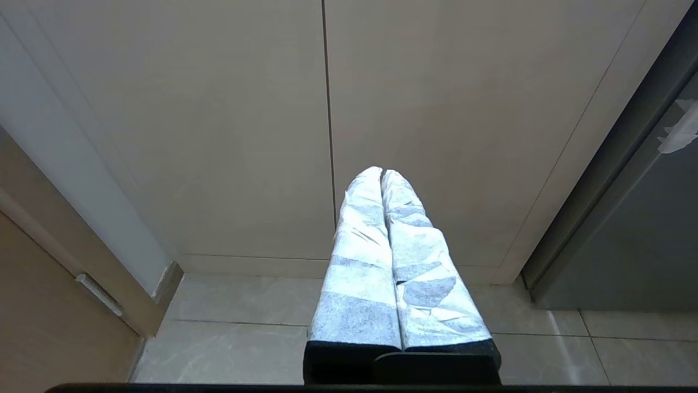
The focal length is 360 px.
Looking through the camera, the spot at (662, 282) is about 898mm away.
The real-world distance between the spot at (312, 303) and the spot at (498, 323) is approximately 526mm.
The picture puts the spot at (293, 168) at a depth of 755mm.
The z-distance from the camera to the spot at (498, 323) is 995mm.
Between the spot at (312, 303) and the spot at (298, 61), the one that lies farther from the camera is the spot at (312, 303).
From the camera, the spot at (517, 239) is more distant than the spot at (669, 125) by 345mm.
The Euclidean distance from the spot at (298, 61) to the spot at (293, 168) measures 240mm.
